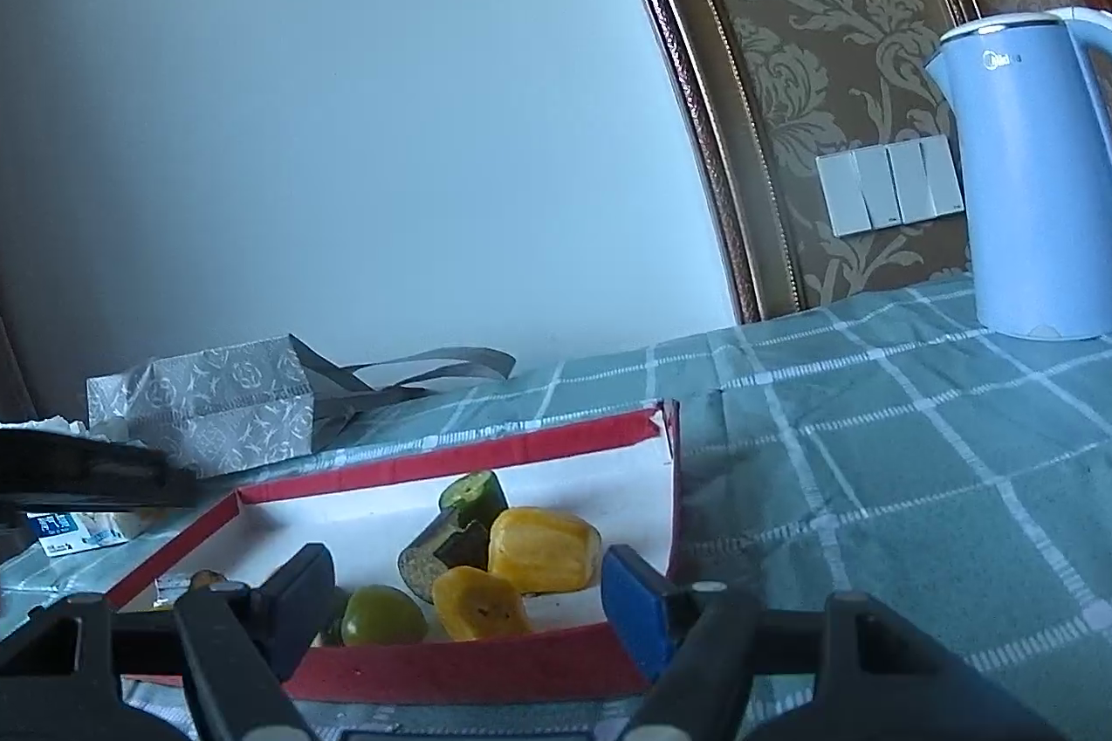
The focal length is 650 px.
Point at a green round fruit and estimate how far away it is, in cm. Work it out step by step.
Pixel: (380, 615)
Endpoints: (343, 615), (421, 614)
Apparent span = sqrt((421 - 343)^2 + (615 - 614)^2) = 78 px
True span: about 3.2 cm
Distance = focal length * true span / apparent span = 650 * 3.2 / 78 = 26.7 cm
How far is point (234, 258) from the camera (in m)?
0.896
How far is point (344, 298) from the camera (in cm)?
86.8
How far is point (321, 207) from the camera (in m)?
0.836
